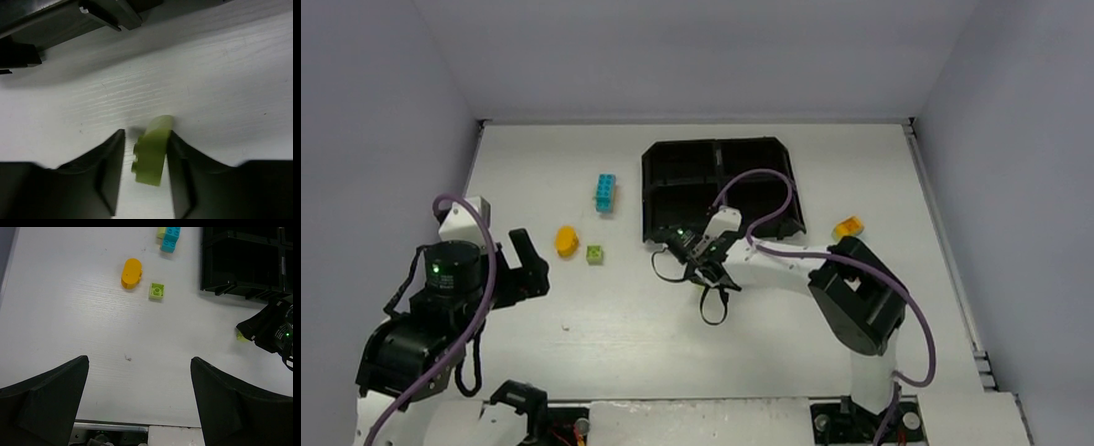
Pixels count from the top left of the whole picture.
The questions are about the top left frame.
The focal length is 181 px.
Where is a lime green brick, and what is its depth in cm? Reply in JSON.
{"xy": [151, 155], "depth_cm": 12.4}
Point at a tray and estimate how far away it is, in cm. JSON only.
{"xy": [55, 22], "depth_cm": 9.5}
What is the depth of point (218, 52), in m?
0.133
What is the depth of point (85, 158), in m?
0.087
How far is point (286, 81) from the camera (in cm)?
13.2
